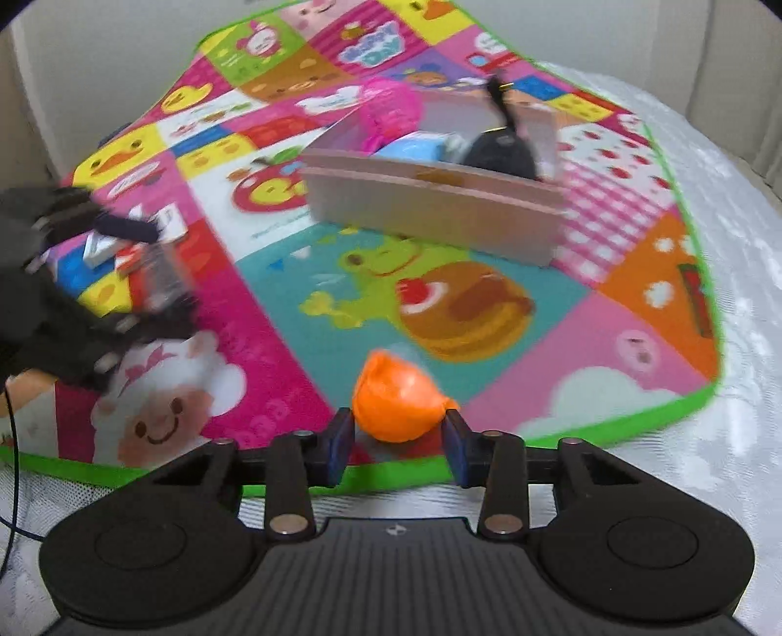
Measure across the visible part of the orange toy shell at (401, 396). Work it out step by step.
True size ~ 3.1 cm
Edges: (371, 435), (421, 371)
Size in pixels = sqrt((421 - 371)**2 + (435 - 371)**2) = 81 px
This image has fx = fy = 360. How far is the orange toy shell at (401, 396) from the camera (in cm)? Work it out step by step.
Distance from the camera = focal length * true size / size in pixels = 360 * 3.1 / 81 = 13.8 cm
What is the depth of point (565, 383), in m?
0.191
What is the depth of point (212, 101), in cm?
58.3
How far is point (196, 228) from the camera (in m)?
0.302
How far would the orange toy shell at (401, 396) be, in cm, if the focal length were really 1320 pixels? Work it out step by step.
Distance from the camera = focal length * true size / size in pixels = 1320 * 3.1 / 81 = 50.5 cm
